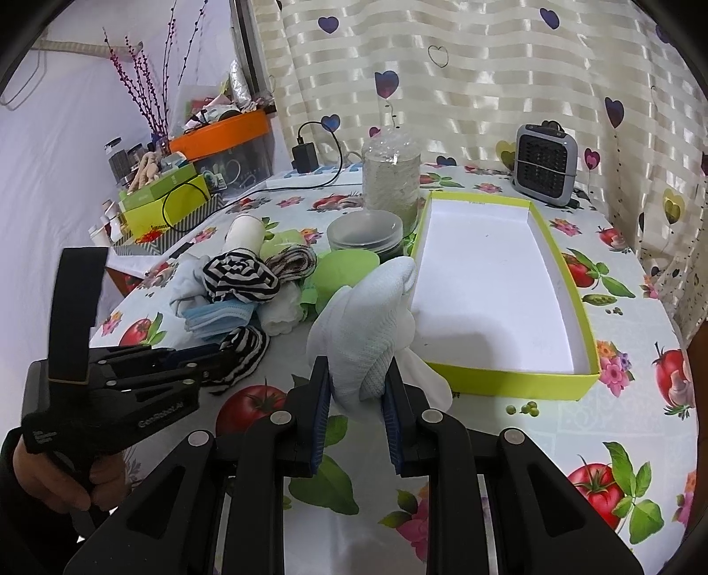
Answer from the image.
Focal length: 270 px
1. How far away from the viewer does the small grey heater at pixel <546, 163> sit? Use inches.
12.9 in
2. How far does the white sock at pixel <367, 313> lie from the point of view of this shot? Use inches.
3.9 in
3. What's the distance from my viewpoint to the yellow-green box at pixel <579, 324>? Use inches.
6.3 in
